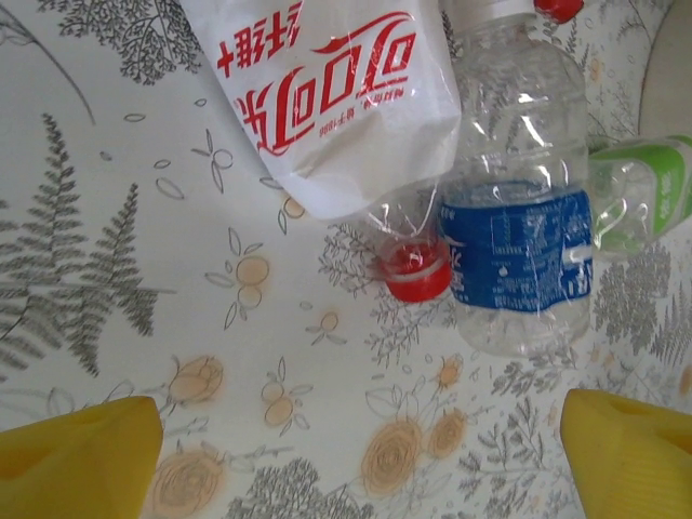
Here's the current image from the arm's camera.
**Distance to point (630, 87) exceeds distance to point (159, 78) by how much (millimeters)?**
around 183 millimeters

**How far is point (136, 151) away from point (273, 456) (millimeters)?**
around 129 millimeters

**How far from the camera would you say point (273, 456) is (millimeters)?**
around 175 millimeters

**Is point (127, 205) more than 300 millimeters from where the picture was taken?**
no

